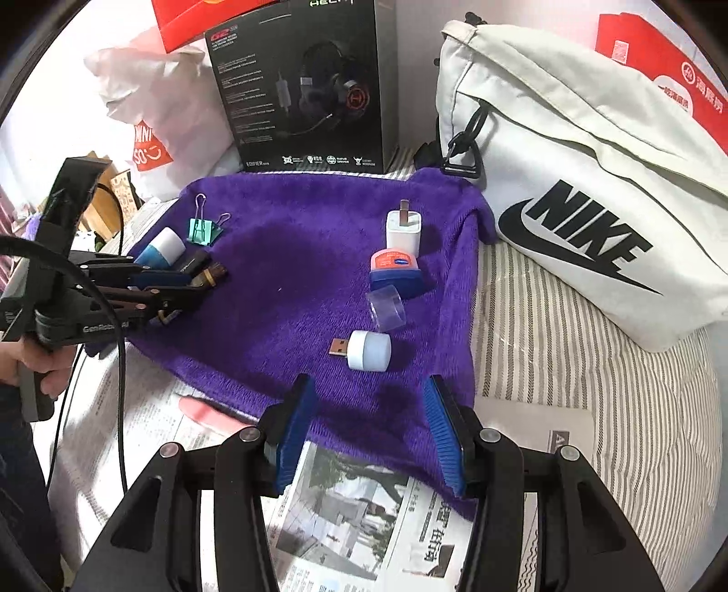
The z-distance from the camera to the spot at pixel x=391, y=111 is 27 centimetres.
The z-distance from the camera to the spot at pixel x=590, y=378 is 15 centimetres.
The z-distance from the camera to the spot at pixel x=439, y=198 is 22 centimetres.
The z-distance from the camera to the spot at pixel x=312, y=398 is 10 centimetres.
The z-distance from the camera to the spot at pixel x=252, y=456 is 6 centimetres.
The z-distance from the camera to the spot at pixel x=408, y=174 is 31 centimetres.
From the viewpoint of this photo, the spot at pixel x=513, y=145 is 15 centimetres away.
